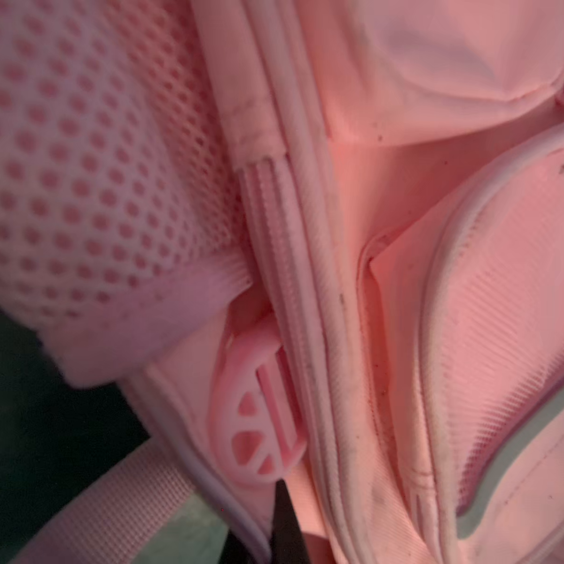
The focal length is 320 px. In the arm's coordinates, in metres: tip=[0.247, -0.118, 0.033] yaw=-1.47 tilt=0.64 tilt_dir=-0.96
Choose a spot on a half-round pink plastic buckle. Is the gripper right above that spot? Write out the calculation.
Half-round pink plastic buckle: pixel (257, 419)
Where the gripper would land: (264, 468)
Error right in the image ≈ -0.006 m
Error up in the image ≈ 0.020 m
Image right, in the arm's axes = (cos(yaw), sin(yaw)) = (cos(-1.47), sin(-1.47)) = (0.101, -0.995)
Image up, in the arm's axes = (-sin(yaw), cos(yaw)) = (0.995, 0.101)
Move = error right × image right + error up × image up = -0.006 × (0.101, -0.995) + 0.020 × (0.995, 0.101) = (0.019, 0.008) m
Goal = tip + move = (0.247, -0.118) + (0.019, 0.008) = (0.266, -0.110) m
Distance to move = √(0.019² + 0.008²) = 0.021 m
Lined up (within 0.02 m)? 0.021 ≥ 0.02, so no
